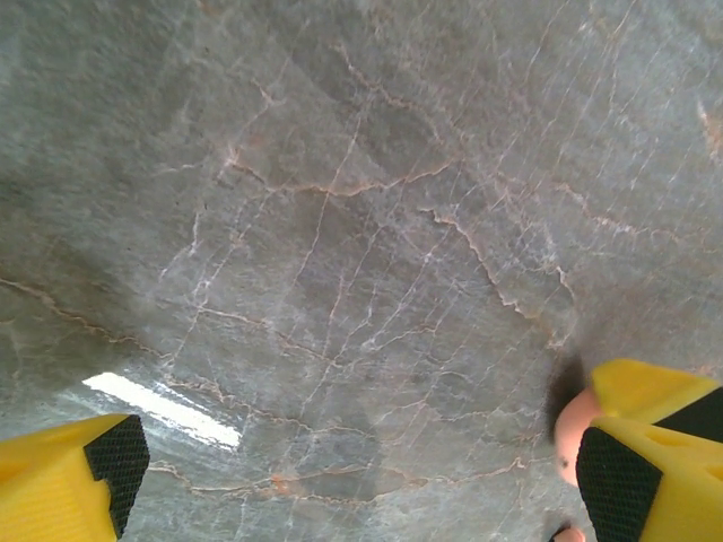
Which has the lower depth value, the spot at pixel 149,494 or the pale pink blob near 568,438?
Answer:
spot at pixel 149,494
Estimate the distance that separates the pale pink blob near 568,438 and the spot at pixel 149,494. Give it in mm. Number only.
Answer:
164
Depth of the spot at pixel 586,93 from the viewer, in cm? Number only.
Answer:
13.5
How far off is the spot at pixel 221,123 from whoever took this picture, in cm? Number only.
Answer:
9.3
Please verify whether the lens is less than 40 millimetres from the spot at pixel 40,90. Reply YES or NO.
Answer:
NO
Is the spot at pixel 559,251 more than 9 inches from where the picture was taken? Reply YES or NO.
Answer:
NO
